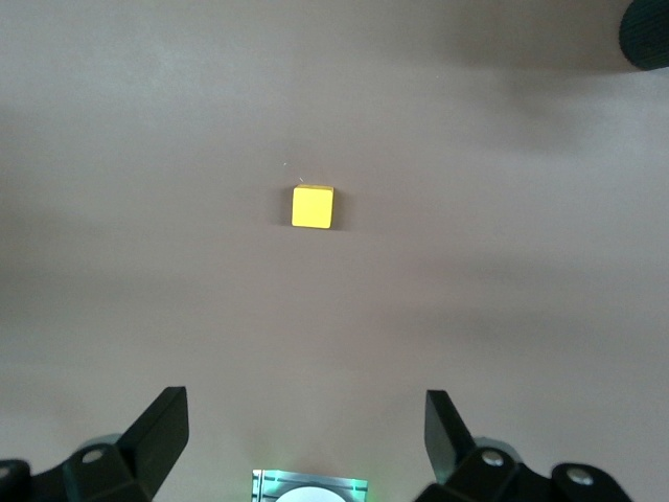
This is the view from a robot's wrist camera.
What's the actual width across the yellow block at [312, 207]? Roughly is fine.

Approximately 2 inches

